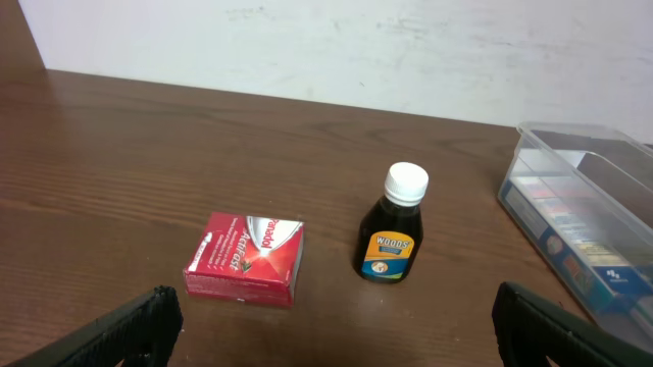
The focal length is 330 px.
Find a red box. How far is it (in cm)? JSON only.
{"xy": [243, 265], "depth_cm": 26.1}
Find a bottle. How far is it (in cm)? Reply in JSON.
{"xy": [391, 233], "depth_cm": 26.2}
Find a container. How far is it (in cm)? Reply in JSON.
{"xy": [576, 188], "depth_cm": 31.8}
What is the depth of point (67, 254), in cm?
29.1
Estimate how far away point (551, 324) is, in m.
0.070
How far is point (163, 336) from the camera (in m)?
0.087
